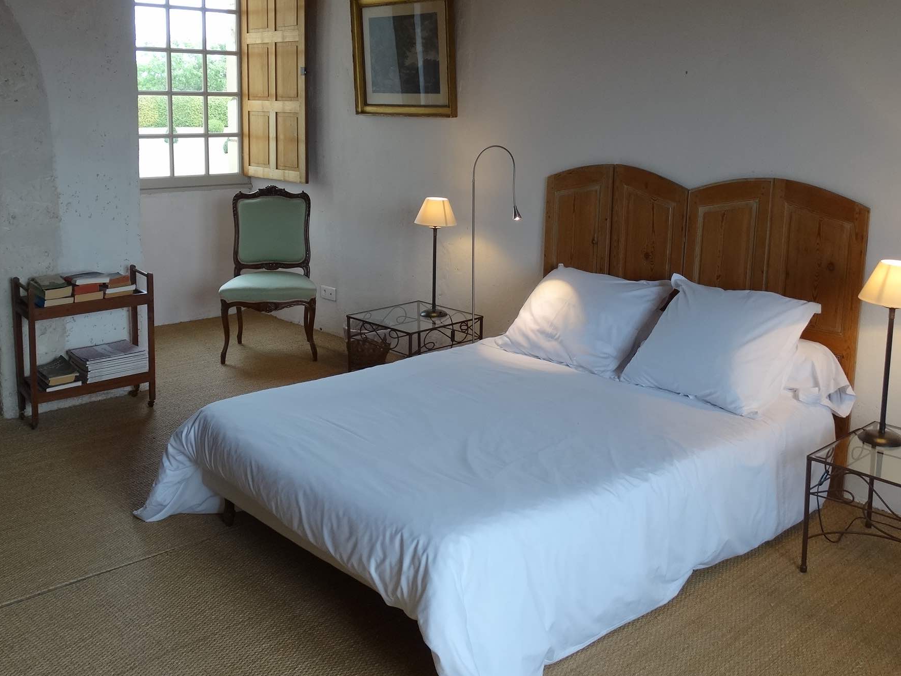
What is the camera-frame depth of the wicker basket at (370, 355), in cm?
499.6
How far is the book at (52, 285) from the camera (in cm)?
437.5
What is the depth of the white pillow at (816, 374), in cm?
353.5
